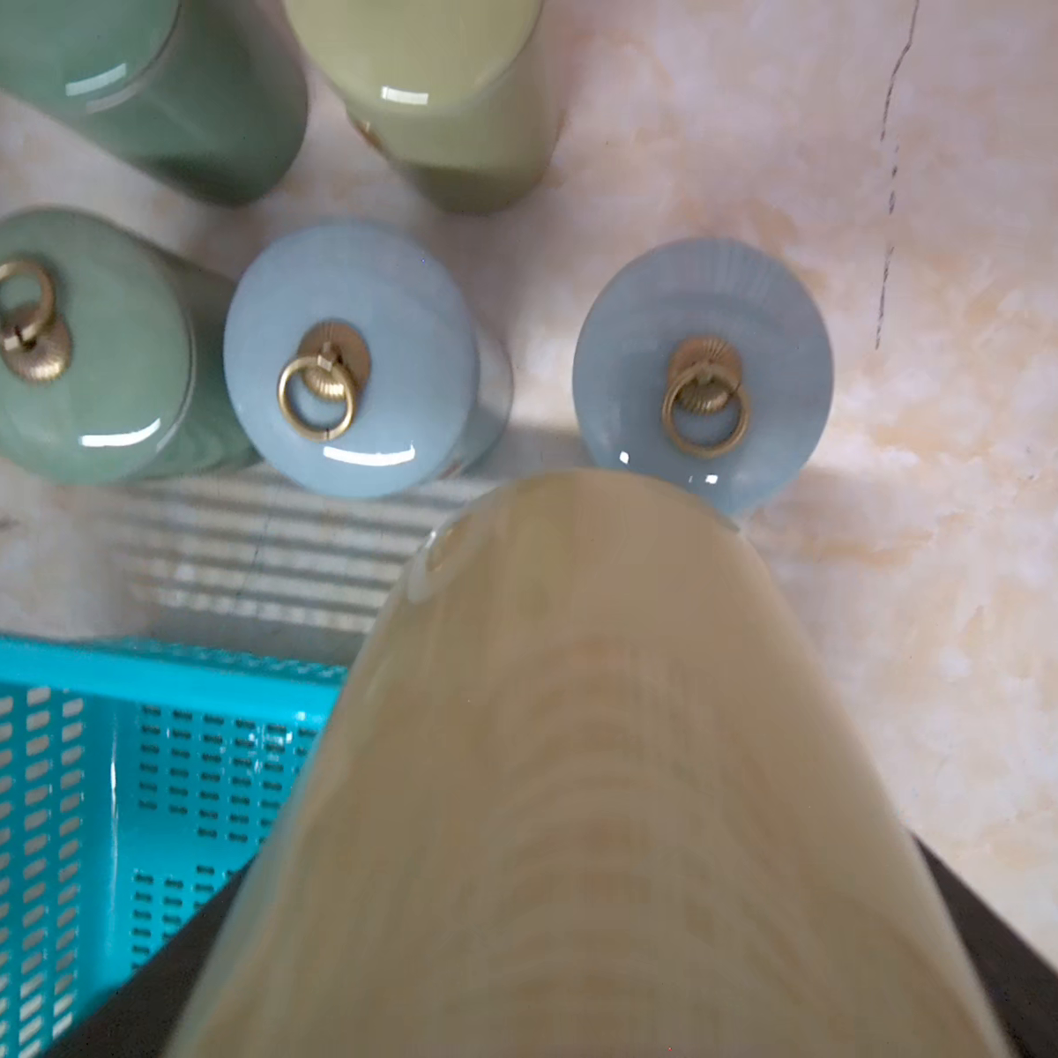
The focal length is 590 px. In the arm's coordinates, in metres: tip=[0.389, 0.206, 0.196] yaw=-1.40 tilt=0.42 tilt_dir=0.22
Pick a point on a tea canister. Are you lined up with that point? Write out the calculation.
Tea canister: at (82, 324)
Going straight down, the gripper lands at: (588, 621)
Offset right in the picture ≈ -0.157 m
Offset up in the picture ≈ 0.103 m
Picture right, in the arm's axes = (cos(yaw), sin(yaw)) = (cos(-1.40), sin(-1.40)) = (0.170, -0.985)
Picture up, in the arm's axes = (-sin(yaw), cos(yaw)) = (0.985, 0.170)
Move = offset right * picture right + offset up * picture up = -0.157 * (0.170, -0.985) + 0.103 * (0.985, 0.170) = (0.075, 0.172) m
Goal = tip + move = (0.389, 0.206) + (0.075, 0.172) = (0.464, 0.378) m
Length of the move = sqrt(0.075^2 + 0.172^2) = 0.188 m
Lined up (within 0.02 m)? 0.188 >= 0.02, so no
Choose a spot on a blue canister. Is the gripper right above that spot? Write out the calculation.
Blue canister: at (705, 346)
Going straight down, the gripper lands at: (588, 621)
Offset right in the picture ≈ 0.034 m
Offset up in the picture ≈ 0.096 m
Picture right, in the arm's axes = (cos(yaw), sin(yaw)) = (cos(-1.40), sin(-1.40)) = (0.170, -0.985)
Picture up, in the arm's axes = (-sin(yaw), cos(yaw)) = (0.985, 0.170)
Move = offset right * picture right + offset up * picture up = 0.034 * (0.170, -0.985) + 0.096 * (0.985, 0.170) = (0.100, -0.017) m
Goal = tip + move = (0.389, 0.206) + (0.100, -0.017) = (0.489, 0.189) m
Length of the move = sqrt(0.100^2 + (-0.017)^2) = 0.101 m
Lined up (within 0.02 m)? 0.101 >= 0.02, so no
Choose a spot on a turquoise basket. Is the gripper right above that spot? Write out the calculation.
Turquoise basket: at (0, 806)
Going straight down, the gripper lands at: (588, 621)
Offset right in the picture ≈ -0.246 m
Offset up in the picture ≈ -0.068 m
Picture right, in the arm's axes = (cos(yaw), sin(yaw)) = (cos(-1.40), sin(-1.40)) = (0.170, -0.985)
Picture up, in the arm's axes = (-sin(yaw), cos(yaw)) = (0.985, 0.170)
Move = offset right * picture right + offset up * picture up = -0.246 * (0.170, -0.985) + (-0.068) * (0.985, 0.170) = (-0.109, 0.231) m
Goal = tip + move = (0.389, 0.206) + (-0.109, 0.231) = (0.280, 0.437) m
Length of the move = sqrt((-0.109)^2 + 0.231^2) = 0.255 m
Lined up (within 0.02 m)? 0.255 >= 0.02, so no
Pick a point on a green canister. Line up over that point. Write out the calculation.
Green canister: at (170, 78)
Going straight down, the gripper lands at: (588, 621)
Offset right in the picture ≈ -0.136 m
Offset up in the picture ≈ 0.180 m
Picture right, in the arm's axes = (cos(yaw), sin(yaw)) = (cos(-1.40), sin(-1.40)) = (0.170, -0.985)
Picture up, in the arm's axes = (-sin(yaw), cos(yaw)) = (0.985, 0.170)
Move = offset right * picture right + offset up * picture up = -0.136 * (0.170, -0.985) + 0.180 * (0.985, 0.170) = (0.154, 0.165) m
Goal = tip + move = (0.389, 0.206) + (0.154, 0.165) = (0.543, 0.371) m
Length of the move = sqrt(0.154^2 + 0.165^2) = 0.226 m
Lined up to begin with (within 0.02 m)? 0.226 >= 0.02, so no
